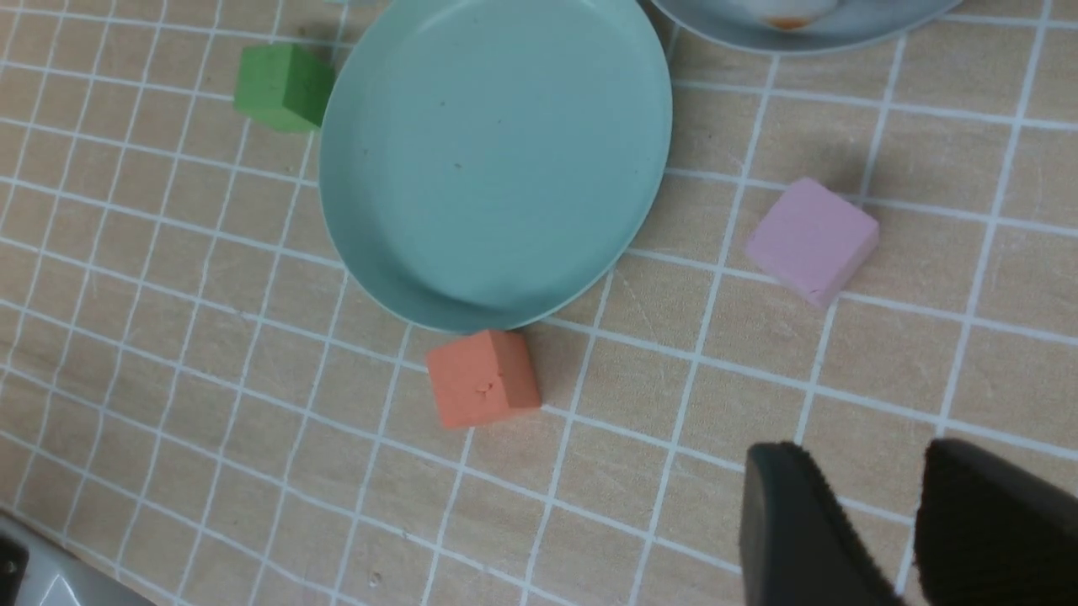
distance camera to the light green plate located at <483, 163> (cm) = 38.2
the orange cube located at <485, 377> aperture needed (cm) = 4.6
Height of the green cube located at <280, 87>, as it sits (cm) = 3.6
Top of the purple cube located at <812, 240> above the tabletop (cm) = 3.5
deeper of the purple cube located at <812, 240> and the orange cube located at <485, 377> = orange cube
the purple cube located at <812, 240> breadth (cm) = 3.9
